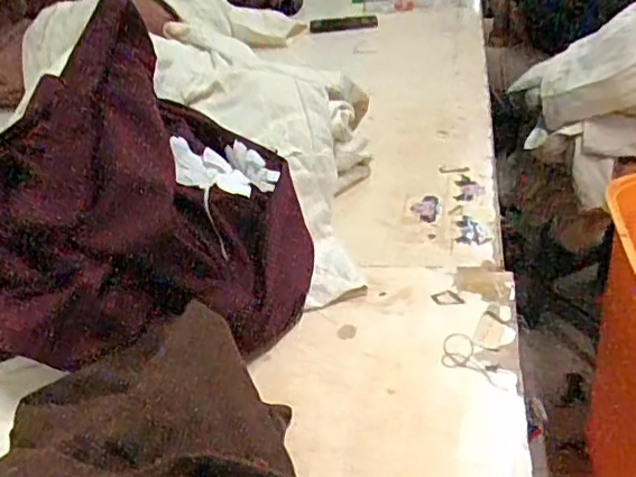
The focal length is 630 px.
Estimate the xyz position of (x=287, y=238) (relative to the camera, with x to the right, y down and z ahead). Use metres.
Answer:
(-0.031, 0.000, 0.642)

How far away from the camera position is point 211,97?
748 mm

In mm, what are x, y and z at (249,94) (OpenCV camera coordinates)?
(-81, -168, 755)

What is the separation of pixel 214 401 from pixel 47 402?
135 mm

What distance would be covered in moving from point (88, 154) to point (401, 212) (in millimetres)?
376

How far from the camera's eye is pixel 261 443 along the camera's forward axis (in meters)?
0.439

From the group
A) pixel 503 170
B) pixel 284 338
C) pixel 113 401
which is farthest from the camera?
pixel 503 170

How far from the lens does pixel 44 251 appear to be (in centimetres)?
55.3

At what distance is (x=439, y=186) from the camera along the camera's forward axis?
0.826 meters

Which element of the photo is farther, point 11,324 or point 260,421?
point 11,324

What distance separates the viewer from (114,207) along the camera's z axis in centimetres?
56.8

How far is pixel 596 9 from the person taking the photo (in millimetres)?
2144

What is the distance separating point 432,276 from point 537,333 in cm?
113.0

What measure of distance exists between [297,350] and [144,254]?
0.534ft

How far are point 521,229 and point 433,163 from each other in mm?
630

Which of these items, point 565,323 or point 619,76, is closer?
point 619,76

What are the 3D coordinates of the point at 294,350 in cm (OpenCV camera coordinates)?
(-2.2, 10.3, 57.3)

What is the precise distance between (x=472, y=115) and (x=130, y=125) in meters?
0.593

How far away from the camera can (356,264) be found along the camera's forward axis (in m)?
0.662

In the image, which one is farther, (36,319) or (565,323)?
(565,323)

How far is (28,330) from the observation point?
20.56 inches

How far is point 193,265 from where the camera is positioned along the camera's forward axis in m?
0.564

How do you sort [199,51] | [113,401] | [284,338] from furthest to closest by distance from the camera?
[199,51], [284,338], [113,401]
